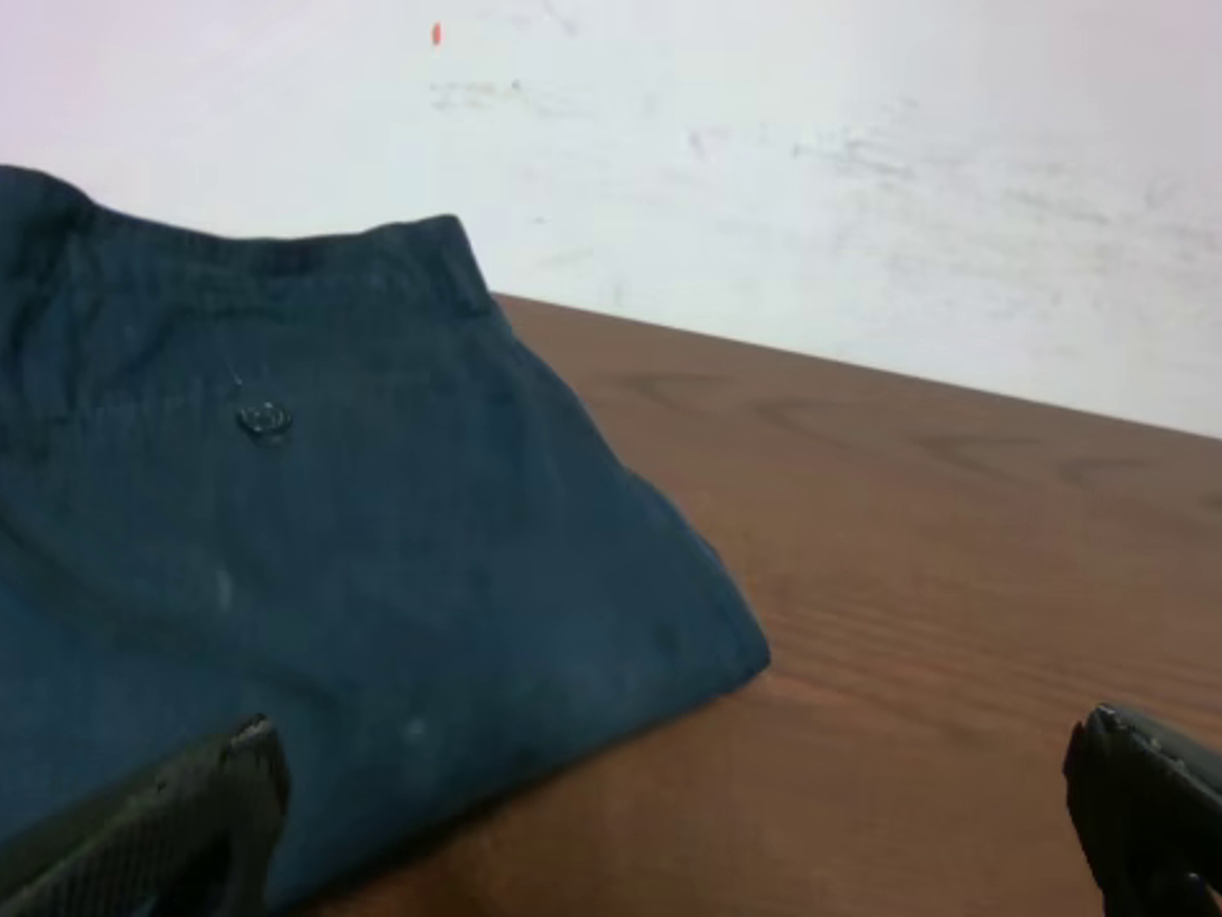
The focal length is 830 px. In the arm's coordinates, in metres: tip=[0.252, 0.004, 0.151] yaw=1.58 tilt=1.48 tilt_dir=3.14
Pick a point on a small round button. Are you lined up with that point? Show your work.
Small round button: at (258, 416)
Where the gripper would land if it went straight down: below the picture
Gap right in the picture ≈ -0.124 m
Gap up in the picture ≈ 0.170 m
Picture right, in the arm's axes = (cos(yaw), sin(yaw)) = (cos(1.58), sin(1.58)) = (-0.009, 1.000)
Picture up, in the arm's axes = (-sin(yaw), cos(yaw)) = (-1.000, -0.009)
Move = gap right · picture right + gap up · picture up = -0.124 · (-0.009, 1.000) + 0.170 · (-1.000, -0.009) = (-0.169, -0.126) m
Target = tip + move = (0.252, 0.004) + (-0.169, -0.126) = (0.083, -0.122) m
Distance to move = √((-0.169)² + (-0.126)²) = 0.211 m
Lined up (within 0.02 m)? 0.211 ≥ 0.02, so no
